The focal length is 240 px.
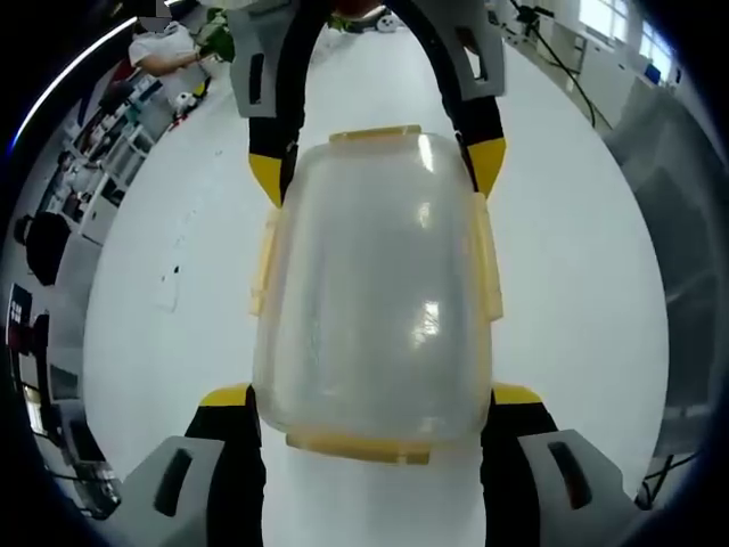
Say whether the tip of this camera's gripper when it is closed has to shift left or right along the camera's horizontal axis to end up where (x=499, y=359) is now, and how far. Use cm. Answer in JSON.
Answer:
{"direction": "right", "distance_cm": 9.2}

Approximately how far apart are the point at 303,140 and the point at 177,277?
0.234 m

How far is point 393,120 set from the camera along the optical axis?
0.801ft

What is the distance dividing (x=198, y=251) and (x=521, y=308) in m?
0.329

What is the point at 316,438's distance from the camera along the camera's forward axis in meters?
0.087

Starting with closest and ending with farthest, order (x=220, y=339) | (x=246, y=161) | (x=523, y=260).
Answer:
(x=523, y=260) < (x=220, y=339) < (x=246, y=161)

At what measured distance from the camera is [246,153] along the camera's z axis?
282mm

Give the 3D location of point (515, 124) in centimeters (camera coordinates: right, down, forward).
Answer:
(17.7, -18.3, 21.4)

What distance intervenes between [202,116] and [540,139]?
0.762 m

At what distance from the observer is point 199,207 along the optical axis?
0.264 m

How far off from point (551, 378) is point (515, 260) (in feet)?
0.318

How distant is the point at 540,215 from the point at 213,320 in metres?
0.320

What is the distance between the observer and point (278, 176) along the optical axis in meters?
0.124

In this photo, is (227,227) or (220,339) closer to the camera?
(220,339)

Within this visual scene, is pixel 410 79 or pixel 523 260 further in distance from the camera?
pixel 410 79

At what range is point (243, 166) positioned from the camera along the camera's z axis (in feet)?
0.887

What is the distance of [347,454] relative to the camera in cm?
8.4

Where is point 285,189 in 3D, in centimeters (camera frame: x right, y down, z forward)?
(-5.3, -5.3, 13.9)

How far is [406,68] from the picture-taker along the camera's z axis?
11.81 inches

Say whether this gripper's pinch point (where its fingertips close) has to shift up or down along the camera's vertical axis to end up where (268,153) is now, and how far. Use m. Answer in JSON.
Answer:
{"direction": "up", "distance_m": 0.116}

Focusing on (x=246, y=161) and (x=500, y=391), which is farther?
(x=246, y=161)

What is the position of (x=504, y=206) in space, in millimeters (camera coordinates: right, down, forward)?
(116, -59, 181)

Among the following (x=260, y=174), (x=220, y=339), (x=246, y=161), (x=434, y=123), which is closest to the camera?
(x=260, y=174)

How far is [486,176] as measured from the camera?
11.2 cm

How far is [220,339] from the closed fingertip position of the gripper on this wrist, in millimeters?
152

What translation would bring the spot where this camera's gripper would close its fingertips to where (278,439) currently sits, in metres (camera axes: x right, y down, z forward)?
(-0.070, 0.080, 0.025)

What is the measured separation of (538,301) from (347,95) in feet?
1.171
